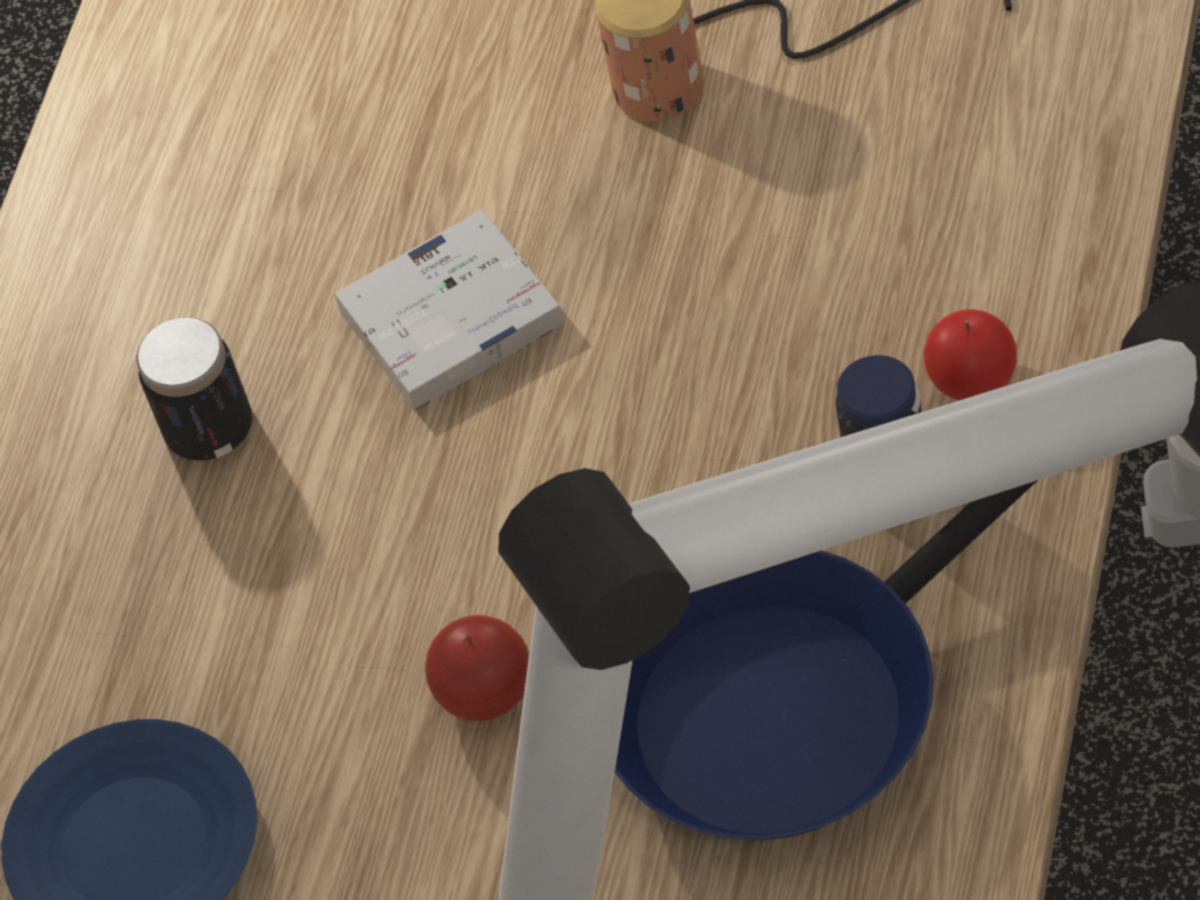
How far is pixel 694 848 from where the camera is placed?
253.9 centimetres

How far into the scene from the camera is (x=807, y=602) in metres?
2.630

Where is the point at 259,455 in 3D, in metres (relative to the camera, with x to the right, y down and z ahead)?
(-0.259, 0.004, 2.784)

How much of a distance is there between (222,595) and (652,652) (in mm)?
334

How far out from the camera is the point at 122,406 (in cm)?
282.9

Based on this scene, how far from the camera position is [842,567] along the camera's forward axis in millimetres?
2605

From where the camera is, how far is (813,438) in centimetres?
272.1

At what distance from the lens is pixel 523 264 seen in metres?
2.822

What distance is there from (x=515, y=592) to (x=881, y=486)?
661mm

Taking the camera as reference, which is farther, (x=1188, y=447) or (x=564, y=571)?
(x=1188, y=447)

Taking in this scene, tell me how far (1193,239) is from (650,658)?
1.184 m

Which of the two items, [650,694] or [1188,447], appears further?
[650,694]

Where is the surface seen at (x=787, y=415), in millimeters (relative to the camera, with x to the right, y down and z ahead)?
(140, -26, 2737)

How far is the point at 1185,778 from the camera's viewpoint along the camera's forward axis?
10.720 feet

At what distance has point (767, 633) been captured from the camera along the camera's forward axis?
8.614ft

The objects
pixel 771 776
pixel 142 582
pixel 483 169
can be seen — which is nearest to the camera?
pixel 771 776

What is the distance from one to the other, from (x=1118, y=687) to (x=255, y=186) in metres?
0.949
